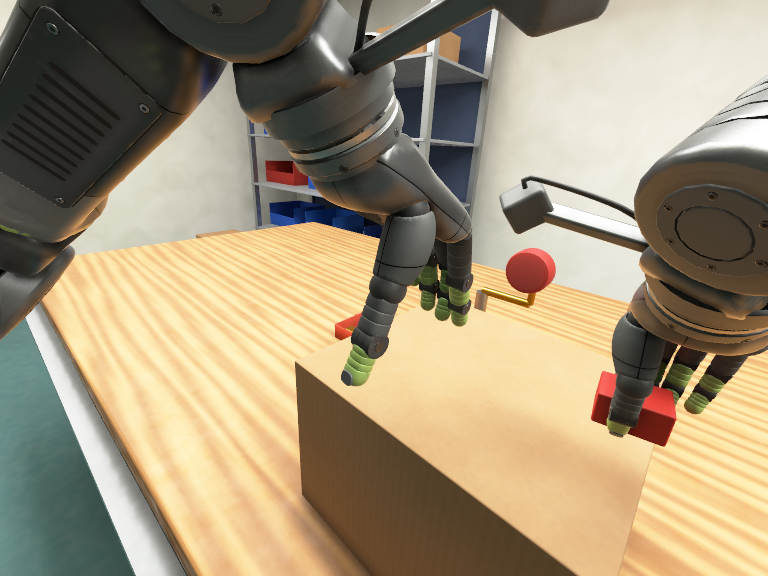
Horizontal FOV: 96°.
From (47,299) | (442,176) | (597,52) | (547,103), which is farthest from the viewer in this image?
(442,176)

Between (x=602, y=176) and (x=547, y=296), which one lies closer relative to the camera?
(x=547, y=296)

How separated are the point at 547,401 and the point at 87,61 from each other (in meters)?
0.475

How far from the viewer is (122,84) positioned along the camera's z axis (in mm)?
131

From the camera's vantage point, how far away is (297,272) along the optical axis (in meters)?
1.555

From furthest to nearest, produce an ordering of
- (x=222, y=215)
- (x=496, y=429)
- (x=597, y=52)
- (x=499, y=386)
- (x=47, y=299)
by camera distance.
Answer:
1. (x=222, y=215)
2. (x=597, y=52)
3. (x=47, y=299)
4. (x=499, y=386)
5. (x=496, y=429)

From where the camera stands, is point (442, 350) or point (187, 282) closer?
point (442, 350)

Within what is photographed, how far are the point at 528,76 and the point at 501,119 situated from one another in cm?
38.7

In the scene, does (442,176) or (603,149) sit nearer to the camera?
(603,149)

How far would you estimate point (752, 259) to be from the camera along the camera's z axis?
0.124 metres

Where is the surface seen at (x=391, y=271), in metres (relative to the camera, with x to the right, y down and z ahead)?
(0.004, -0.009, 0.190)

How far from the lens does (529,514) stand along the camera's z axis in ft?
0.925

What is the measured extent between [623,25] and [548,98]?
632mm

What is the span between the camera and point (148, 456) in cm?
61.7

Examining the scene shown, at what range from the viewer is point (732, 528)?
21.58 inches

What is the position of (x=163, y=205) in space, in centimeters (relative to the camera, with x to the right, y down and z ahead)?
(-269.8, -101.0, 420.2)

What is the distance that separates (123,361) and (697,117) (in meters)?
3.541

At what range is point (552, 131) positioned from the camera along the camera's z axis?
301.6 centimetres

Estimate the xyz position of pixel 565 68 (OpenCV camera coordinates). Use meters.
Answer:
(1.502, -1.816, 2.841)

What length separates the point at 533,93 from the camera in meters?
3.038

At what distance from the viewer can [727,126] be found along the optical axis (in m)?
0.119

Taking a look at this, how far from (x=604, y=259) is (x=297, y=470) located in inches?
126.95

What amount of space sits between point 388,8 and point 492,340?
14.645 feet
